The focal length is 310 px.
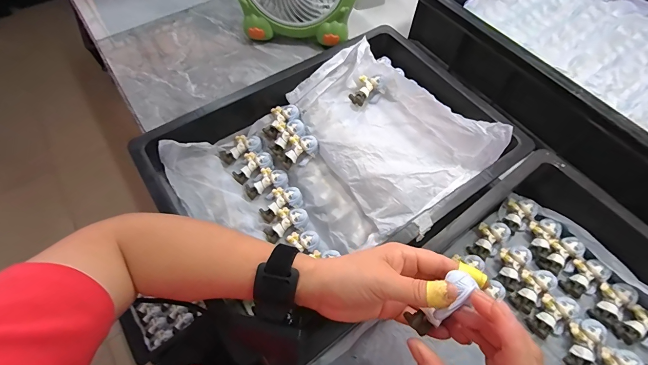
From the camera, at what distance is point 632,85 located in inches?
20.31

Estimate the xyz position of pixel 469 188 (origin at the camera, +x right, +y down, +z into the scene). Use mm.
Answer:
(181, 8, 386)

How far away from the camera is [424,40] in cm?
62.9

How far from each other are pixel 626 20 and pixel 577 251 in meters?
0.52

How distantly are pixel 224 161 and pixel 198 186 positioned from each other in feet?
0.19

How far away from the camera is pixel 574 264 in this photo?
0.42 m

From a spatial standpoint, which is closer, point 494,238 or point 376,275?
point 376,275

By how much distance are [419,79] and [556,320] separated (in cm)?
39.4

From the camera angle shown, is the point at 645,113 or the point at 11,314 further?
the point at 645,113

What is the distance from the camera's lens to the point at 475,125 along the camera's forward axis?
0.38 meters

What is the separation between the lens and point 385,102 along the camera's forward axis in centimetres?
48.8

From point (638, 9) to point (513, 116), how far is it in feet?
1.25

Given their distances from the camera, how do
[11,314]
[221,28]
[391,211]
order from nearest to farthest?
1. [11,314]
2. [391,211]
3. [221,28]

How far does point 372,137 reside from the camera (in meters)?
0.44

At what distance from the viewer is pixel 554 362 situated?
0.37m

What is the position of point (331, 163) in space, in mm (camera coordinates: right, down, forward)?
(11, -27, 444)

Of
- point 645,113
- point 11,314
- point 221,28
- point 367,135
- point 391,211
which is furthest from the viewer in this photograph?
point 221,28

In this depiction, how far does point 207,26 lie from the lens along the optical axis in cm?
74.1

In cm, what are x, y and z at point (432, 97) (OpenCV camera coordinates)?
(14.3, -11.3, 41.1)

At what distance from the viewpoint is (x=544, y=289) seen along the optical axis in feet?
1.29

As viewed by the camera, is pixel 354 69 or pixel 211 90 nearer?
pixel 354 69

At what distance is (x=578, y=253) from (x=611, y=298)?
0.203 ft

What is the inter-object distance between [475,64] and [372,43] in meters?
0.19
